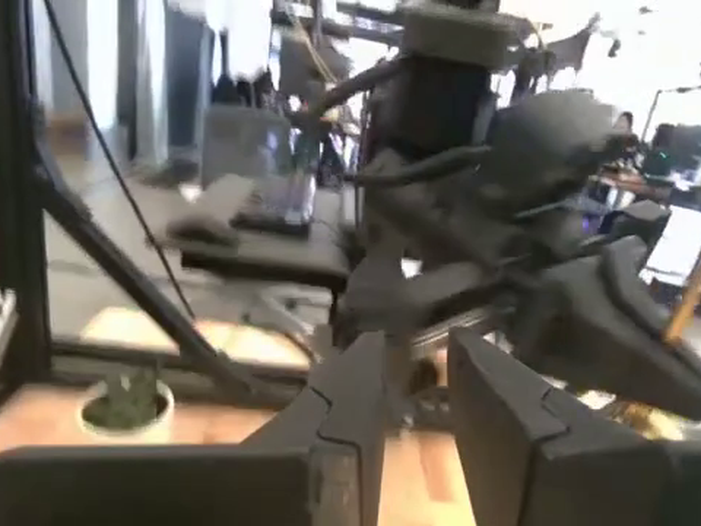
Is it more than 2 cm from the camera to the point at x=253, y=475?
Yes.

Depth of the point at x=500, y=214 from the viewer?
Around 22.2 cm.

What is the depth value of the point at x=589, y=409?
Around 6.6 cm.

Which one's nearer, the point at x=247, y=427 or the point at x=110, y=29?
The point at x=247, y=427.

